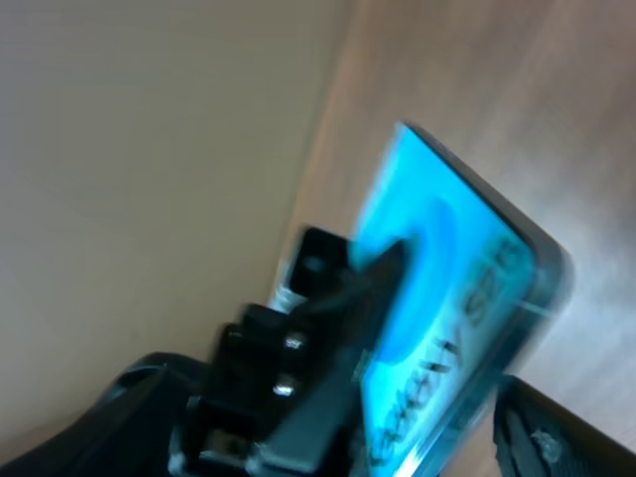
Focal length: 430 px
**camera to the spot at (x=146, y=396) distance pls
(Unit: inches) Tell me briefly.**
Estimated at 3.2 inches.

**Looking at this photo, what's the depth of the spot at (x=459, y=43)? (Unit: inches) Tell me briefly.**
I'd estimate 17.4 inches.

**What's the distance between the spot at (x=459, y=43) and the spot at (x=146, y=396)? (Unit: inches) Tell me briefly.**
approx 18.4 inches

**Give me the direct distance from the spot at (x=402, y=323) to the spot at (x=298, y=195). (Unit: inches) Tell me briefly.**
The distance is about 24.1 inches.

